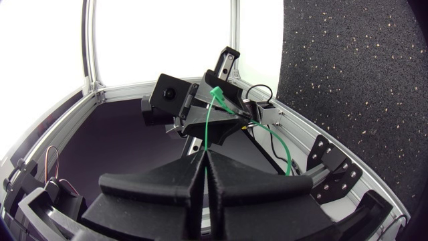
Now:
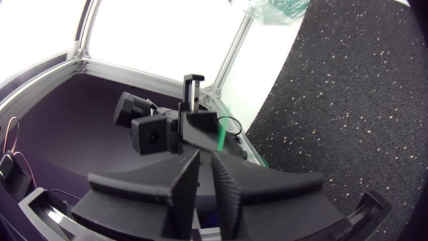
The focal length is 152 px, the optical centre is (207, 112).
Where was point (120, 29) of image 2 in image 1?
[123, 50]
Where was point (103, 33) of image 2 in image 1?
[109, 60]
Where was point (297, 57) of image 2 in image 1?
[292, 11]
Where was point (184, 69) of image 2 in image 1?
[196, 64]
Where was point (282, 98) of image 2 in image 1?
[295, 50]
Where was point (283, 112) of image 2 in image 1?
[301, 62]
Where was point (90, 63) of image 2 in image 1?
[107, 91]
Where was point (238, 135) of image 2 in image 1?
[270, 101]
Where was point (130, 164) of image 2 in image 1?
hidden
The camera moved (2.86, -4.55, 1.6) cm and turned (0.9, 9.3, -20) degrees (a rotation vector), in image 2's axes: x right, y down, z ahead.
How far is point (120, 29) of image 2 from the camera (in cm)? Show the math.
Match in image 1: (123, 50)
Lens distortion: too large to triangulate
Depth ~ 55.2 cm
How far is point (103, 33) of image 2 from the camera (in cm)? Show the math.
Match in image 1: (109, 60)
Lens distortion: too large to triangulate
Depth ~ 53.0 cm
